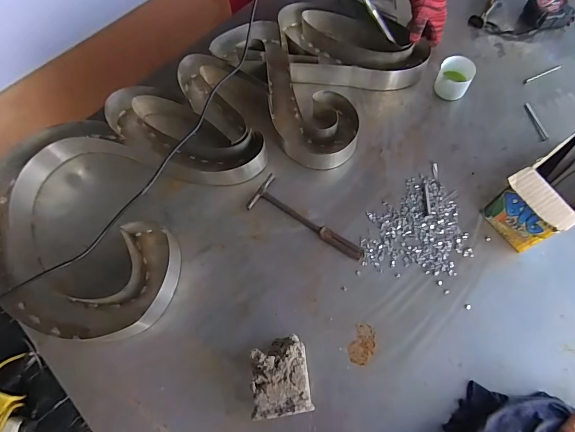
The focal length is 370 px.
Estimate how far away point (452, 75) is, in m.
0.712
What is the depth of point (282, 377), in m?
0.510
